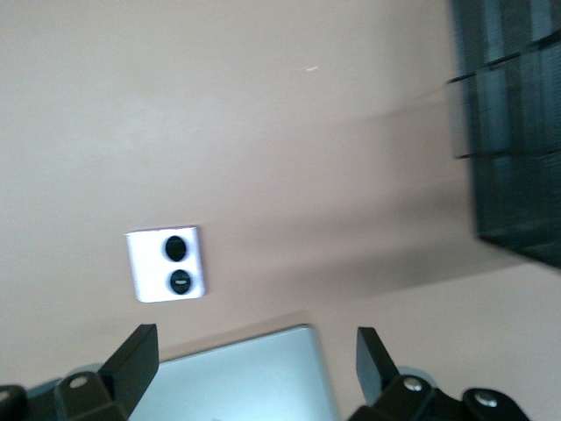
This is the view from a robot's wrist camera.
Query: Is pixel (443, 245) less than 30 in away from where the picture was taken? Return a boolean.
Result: True
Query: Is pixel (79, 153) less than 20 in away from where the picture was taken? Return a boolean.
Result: True
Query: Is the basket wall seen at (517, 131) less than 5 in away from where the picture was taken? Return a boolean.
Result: False
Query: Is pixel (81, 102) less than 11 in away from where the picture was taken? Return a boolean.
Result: False
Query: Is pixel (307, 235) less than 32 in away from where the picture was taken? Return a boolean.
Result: True
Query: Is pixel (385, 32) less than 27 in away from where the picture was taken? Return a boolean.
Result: True
